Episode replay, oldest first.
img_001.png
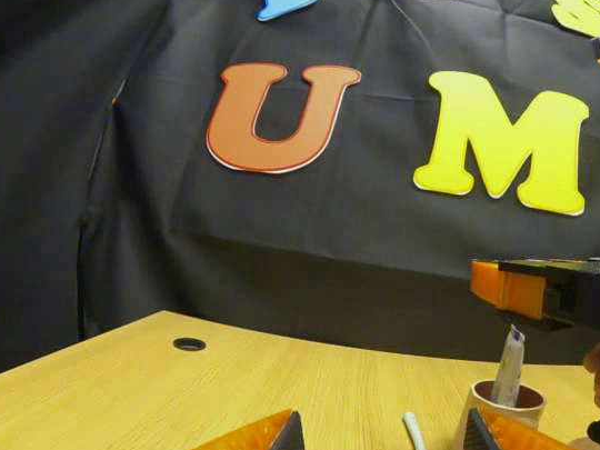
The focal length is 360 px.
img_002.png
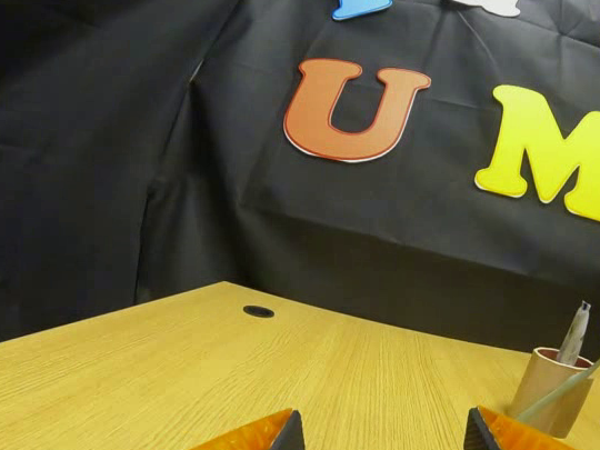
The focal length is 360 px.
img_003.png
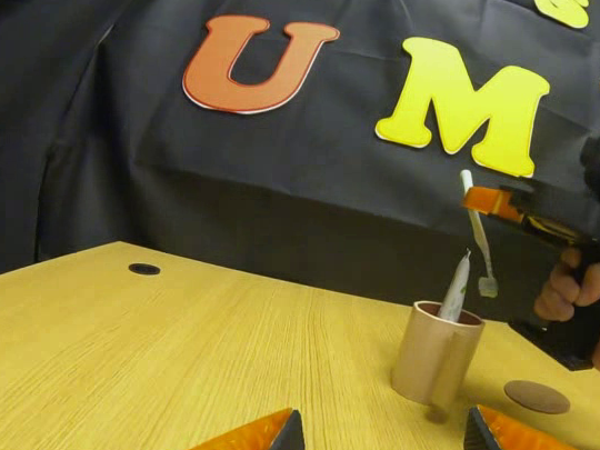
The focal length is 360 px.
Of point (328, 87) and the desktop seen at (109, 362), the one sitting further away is point (328, 87).
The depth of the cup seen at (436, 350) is 278 millimetres.
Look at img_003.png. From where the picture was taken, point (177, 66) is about 689 millimetres away.
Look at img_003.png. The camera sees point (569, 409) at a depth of 265 millimetres.
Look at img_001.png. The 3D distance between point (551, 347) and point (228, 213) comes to 711 millimetres.
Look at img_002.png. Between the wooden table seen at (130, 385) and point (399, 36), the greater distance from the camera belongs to point (399, 36).
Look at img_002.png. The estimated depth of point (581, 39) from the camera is 614 millimetres.
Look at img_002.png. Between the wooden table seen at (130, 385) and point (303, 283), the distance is 492 millimetres.
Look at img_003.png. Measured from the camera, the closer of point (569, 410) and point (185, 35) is point (569, 410).
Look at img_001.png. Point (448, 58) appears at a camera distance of 649 millimetres.
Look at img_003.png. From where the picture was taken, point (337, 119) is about 683 millimetres away.
